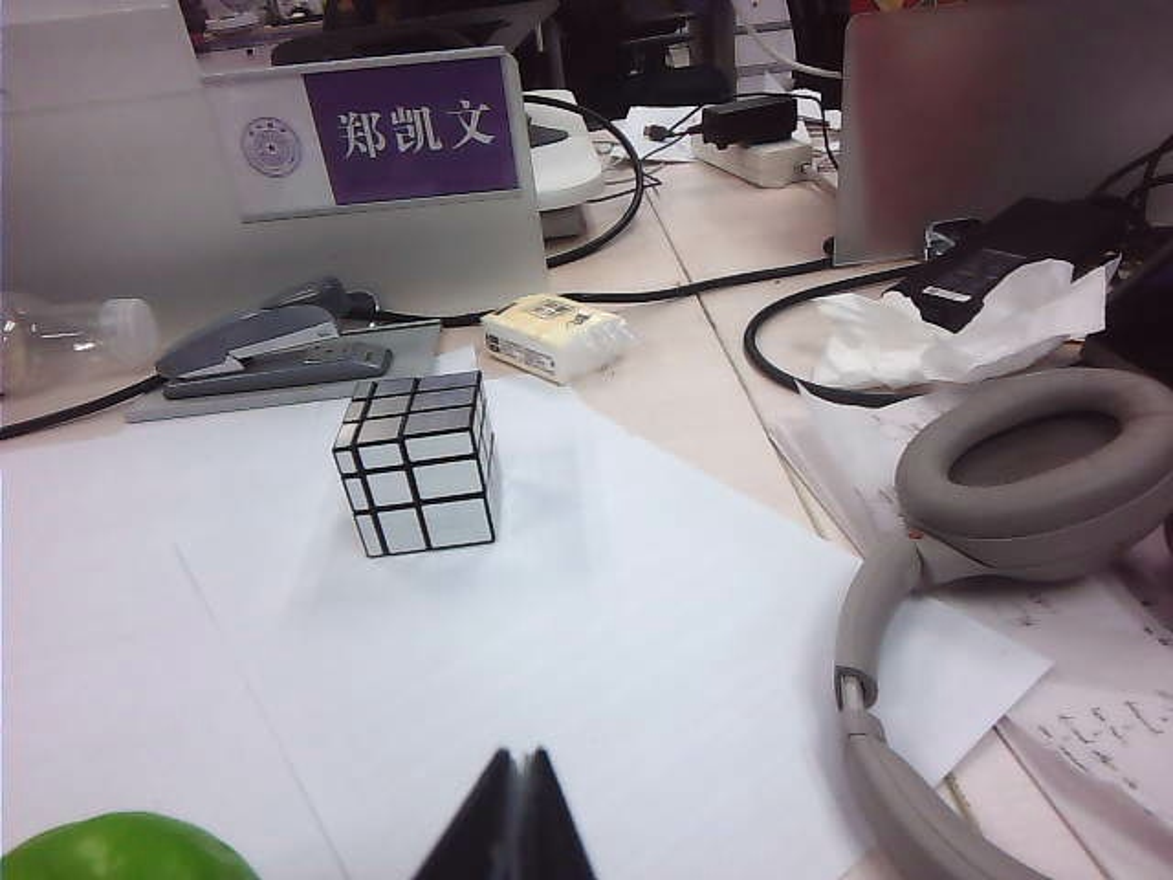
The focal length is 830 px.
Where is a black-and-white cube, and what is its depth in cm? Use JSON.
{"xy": [413, 448], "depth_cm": 33.8}
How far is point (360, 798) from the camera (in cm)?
26.2
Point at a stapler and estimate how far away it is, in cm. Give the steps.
Pixel: (286, 343)
Opposite edges: (267, 300), (276, 388)
Size in pixels = sqrt((276 - 267)^2 + (388 - 300)^2) = 88 px
Actual size: about 5.3 cm
Depth = focal length * actual size / size in pixels = 830 * 5.3 / 88 = 50.0 cm
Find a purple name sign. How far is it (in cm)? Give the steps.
Pixel: (405, 129)
Opposite edges: (320, 140), (508, 121)
Size in pixels = sqrt((508 - 320)^2 + (140 - 121)^2) = 189 px
Actual size: about 11.8 cm
Depth = focal length * actual size / size in pixels = 830 * 11.8 / 189 = 51.8 cm
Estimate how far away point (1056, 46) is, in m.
0.539
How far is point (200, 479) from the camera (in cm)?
43.9
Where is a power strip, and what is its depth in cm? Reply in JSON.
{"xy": [772, 165], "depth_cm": 78.9}
